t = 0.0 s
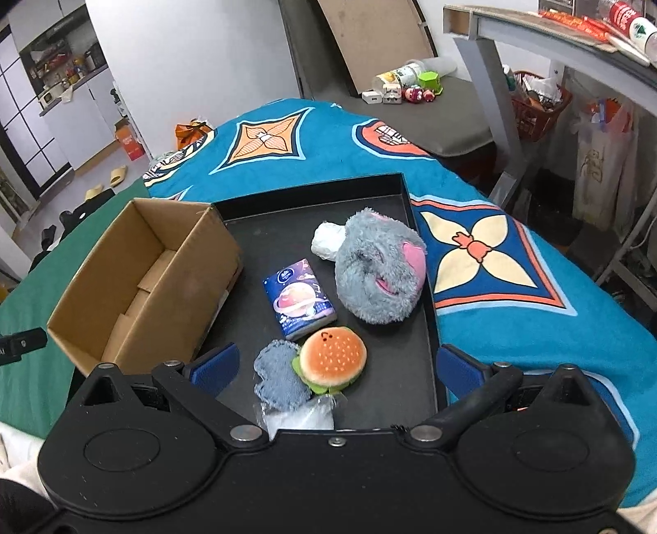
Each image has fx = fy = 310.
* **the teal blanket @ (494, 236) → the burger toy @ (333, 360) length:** 22 cm
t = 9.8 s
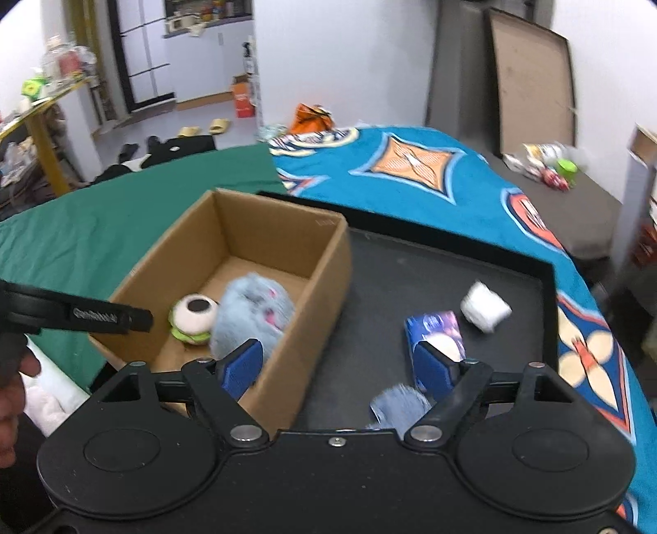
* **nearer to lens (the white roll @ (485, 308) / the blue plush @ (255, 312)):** The blue plush
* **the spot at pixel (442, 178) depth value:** 49 cm
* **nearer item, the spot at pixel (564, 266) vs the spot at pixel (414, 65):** The spot at pixel (564, 266)
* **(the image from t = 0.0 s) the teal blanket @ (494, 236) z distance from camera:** 31 cm
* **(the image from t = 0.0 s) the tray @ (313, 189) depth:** 36 cm
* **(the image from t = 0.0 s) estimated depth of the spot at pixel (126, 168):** 161 cm
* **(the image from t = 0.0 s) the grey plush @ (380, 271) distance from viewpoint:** 24 cm
